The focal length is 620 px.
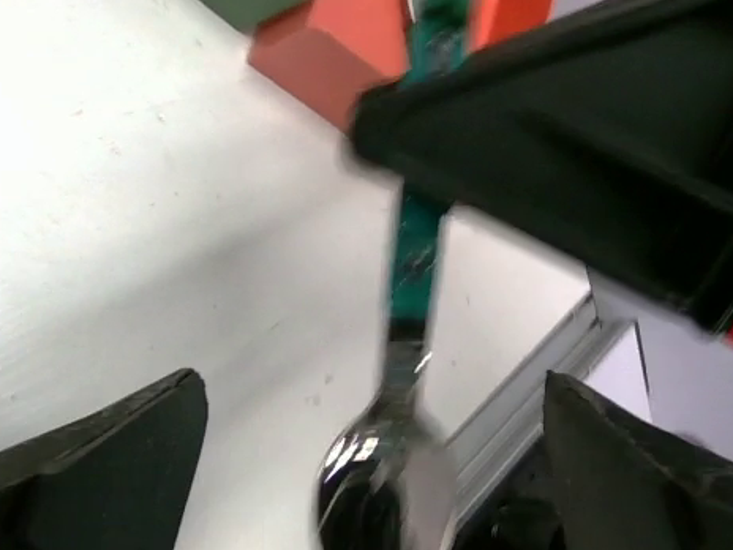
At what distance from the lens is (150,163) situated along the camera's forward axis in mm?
320

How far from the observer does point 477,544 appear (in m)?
0.480

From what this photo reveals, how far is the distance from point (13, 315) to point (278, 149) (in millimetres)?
168

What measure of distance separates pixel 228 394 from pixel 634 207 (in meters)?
0.267

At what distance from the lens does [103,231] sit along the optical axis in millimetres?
303

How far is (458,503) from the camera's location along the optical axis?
472mm

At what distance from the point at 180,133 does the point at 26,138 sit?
0.074 metres

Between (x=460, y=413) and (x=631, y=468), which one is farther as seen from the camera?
(x=460, y=413)

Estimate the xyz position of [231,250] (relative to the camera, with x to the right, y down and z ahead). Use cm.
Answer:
(-7.4, -1.3, 34.9)

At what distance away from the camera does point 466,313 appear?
1.601ft

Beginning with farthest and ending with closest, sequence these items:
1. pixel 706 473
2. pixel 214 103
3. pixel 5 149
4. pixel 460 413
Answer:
pixel 460 413 → pixel 214 103 → pixel 5 149 → pixel 706 473

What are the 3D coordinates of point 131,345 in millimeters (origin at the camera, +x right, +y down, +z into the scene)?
(-116, 35, 310)

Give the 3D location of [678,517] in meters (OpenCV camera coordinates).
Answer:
(0.038, 0.030, 0.072)

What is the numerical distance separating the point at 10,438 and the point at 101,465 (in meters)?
0.213

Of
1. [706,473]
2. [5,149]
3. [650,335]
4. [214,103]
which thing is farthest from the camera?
[650,335]

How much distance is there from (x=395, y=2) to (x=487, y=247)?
0.195 m

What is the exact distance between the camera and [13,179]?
0.912 ft

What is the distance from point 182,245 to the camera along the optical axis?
33.0 centimetres

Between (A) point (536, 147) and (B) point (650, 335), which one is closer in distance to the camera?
(A) point (536, 147)

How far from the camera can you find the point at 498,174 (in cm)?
12.9

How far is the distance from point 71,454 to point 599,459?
3.32 inches

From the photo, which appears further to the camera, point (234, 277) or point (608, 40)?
point (234, 277)

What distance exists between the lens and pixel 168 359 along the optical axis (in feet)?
1.058
